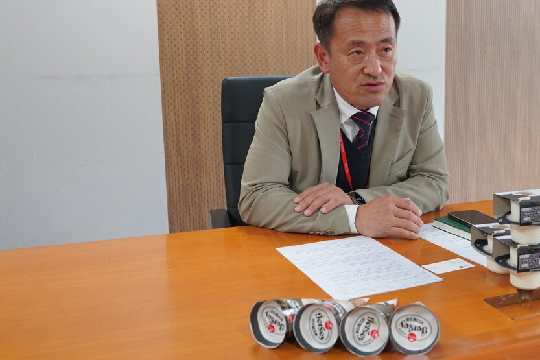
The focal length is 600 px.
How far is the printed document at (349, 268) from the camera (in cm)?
116.3
